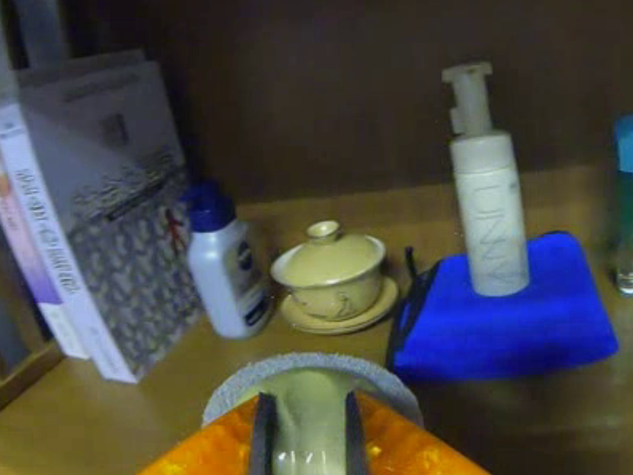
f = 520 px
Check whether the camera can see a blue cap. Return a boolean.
True
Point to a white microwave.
The camera can't see the white microwave from here.
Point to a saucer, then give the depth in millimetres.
346,325, 372 millimeters
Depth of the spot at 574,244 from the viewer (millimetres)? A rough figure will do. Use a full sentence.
The distance between the lens and the spot at 574,244 is 392 millimeters.
